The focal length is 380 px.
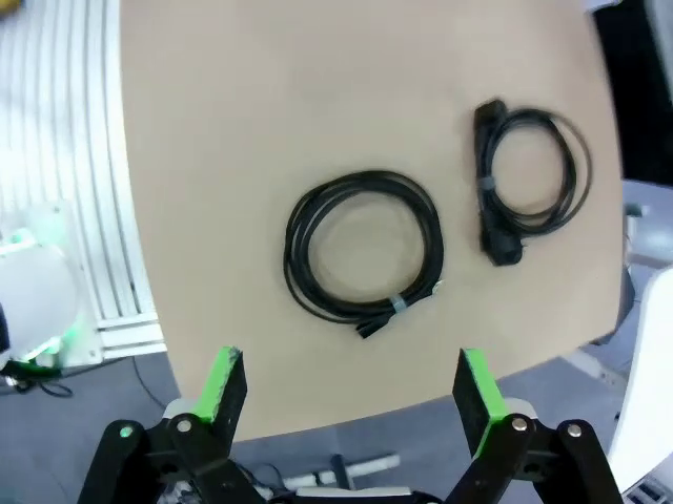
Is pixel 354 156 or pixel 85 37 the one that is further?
pixel 85 37

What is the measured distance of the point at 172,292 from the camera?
1.122 ft

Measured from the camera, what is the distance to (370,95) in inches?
13.54

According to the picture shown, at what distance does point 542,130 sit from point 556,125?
0.027 metres

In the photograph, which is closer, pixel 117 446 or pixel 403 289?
pixel 117 446

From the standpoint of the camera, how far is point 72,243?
1.429 feet

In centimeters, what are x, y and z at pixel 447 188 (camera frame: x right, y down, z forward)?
(11.1, -7.2, 37.4)

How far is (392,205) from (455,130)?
105 mm

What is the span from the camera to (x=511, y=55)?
36.2cm

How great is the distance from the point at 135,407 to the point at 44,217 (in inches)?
47.72

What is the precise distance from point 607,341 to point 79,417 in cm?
213.3

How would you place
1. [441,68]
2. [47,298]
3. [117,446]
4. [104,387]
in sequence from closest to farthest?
[117,446]
[441,68]
[47,298]
[104,387]

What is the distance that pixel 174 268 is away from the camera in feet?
1.110

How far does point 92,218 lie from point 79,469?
1690 mm

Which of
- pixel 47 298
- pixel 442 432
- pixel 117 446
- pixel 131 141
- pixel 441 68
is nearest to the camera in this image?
pixel 117 446

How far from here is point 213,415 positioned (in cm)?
9.8

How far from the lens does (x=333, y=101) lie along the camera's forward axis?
339 millimetres

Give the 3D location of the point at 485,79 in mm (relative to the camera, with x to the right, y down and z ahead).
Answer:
(160, -196, 361)

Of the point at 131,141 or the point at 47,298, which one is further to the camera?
the point at 47,298

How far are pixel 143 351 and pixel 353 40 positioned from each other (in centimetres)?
48.5

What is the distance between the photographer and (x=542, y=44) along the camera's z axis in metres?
0.366

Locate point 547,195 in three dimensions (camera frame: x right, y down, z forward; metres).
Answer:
(0.246, -0.074, 0.398)

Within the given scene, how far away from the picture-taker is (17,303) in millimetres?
325
